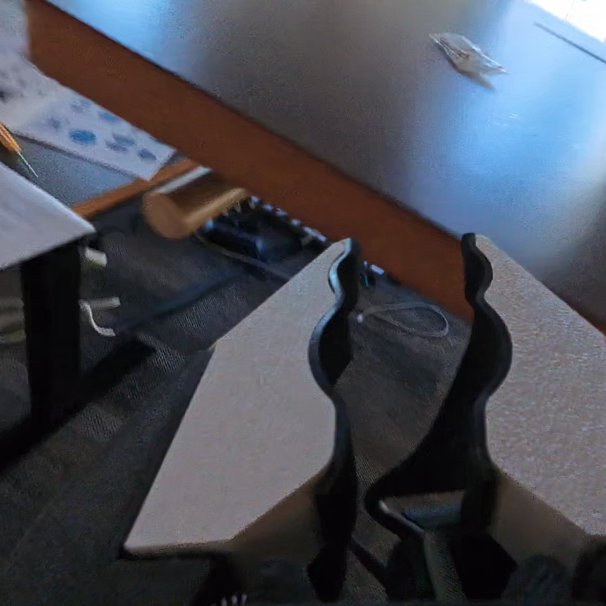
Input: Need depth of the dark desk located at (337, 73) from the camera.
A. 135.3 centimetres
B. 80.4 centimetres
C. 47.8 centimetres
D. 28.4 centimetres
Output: D.
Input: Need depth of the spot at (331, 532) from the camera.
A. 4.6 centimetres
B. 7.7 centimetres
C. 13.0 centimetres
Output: B.
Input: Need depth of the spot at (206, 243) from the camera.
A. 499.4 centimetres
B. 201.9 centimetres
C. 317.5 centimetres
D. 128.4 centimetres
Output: B.
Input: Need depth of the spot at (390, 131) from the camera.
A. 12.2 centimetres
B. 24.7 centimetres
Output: B.
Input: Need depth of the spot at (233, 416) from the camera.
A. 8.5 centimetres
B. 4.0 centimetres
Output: A.
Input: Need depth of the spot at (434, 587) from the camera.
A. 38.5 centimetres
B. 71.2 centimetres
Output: B.
